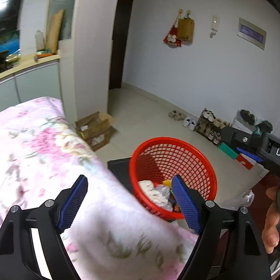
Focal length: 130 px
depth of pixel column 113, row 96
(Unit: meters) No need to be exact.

2.01 m from the camera.

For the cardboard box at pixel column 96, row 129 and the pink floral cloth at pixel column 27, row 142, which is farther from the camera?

It's the cardboard box.

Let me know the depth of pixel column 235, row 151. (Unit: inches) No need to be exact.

Roughly 53 in.

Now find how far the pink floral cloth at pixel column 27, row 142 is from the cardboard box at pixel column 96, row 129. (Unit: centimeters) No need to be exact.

80 cm

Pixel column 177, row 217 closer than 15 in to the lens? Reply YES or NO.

YES.

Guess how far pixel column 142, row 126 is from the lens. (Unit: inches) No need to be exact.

Pixel column 142, row 126 sits about 60 in away.

